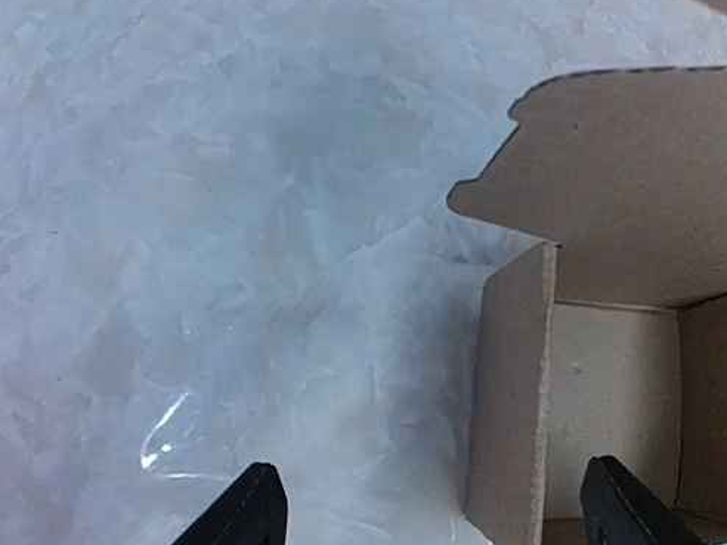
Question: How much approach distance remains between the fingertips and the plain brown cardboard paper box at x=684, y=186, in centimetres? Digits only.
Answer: 5.2

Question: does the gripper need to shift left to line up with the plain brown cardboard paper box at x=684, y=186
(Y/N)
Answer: N

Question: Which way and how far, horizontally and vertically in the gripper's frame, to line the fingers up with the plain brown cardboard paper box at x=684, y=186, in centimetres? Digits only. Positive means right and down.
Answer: 6.5, -4.3

